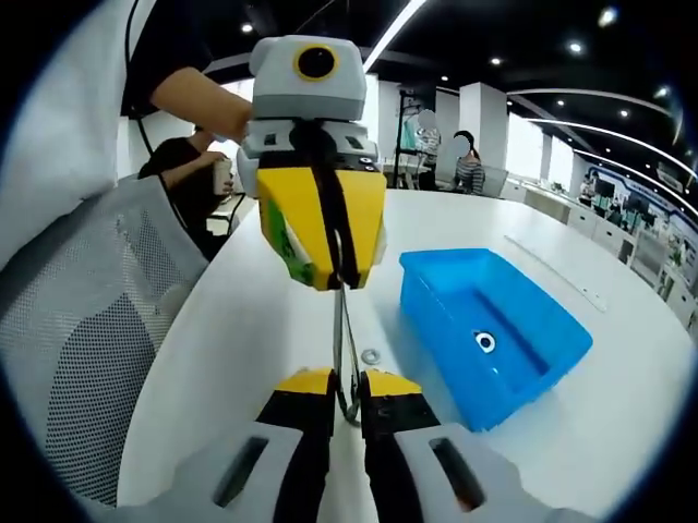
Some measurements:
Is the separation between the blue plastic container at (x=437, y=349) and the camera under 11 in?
Yes.
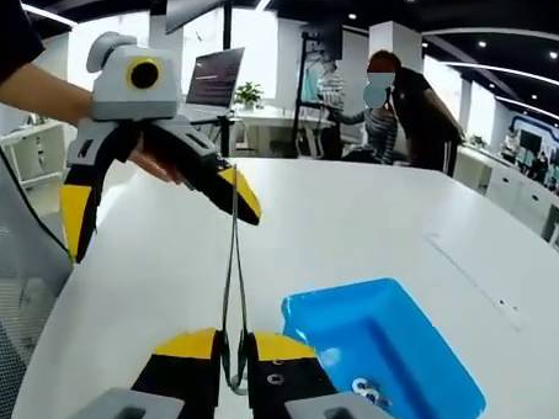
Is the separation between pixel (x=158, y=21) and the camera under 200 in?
Yes.
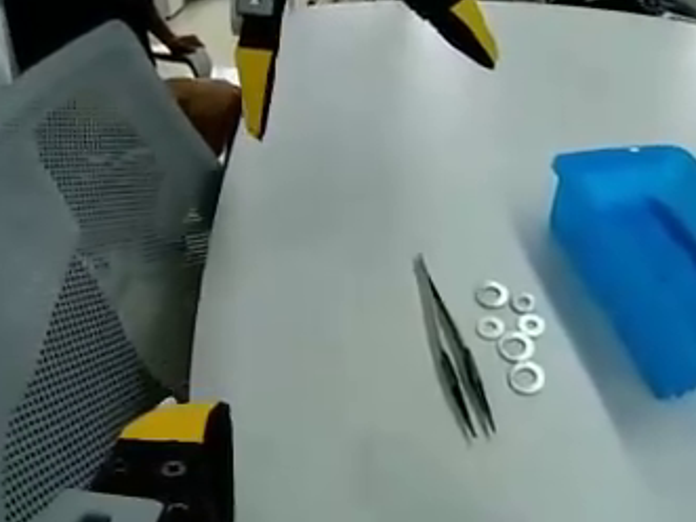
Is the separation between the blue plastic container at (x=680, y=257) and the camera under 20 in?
Yes.
